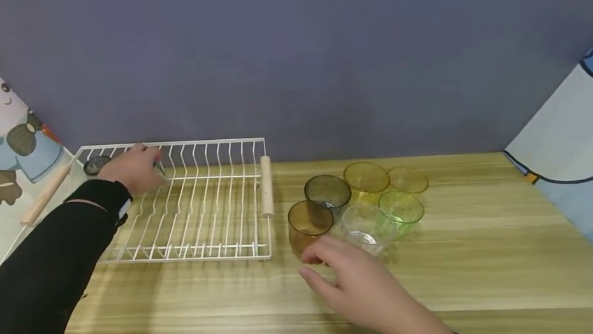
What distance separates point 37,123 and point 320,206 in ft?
1.878

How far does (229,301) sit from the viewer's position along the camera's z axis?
19.46 inches

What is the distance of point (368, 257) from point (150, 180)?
13.90 inches

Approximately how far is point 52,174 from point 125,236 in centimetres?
19.8

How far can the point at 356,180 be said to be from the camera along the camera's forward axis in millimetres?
651

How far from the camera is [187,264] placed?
531 millimetres

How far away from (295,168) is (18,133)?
0.562 meters

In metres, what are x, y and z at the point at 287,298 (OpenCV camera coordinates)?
(-0.017, 0.235, 0.506)

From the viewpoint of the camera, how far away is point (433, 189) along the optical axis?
0.704 meters

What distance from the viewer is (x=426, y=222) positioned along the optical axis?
2.033ft

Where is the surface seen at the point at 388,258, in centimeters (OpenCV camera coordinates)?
(15.8, 17.6, 56.6)

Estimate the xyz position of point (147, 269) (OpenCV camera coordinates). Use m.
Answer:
(-0.269, 0.205, 0.522)

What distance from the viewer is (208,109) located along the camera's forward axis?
0.628 metres

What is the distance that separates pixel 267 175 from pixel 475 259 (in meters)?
0.377

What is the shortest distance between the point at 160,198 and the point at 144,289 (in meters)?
0.185

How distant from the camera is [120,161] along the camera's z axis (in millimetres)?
481

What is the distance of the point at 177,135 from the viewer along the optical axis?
2.037 feet

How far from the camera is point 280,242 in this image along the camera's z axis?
0.579 metres
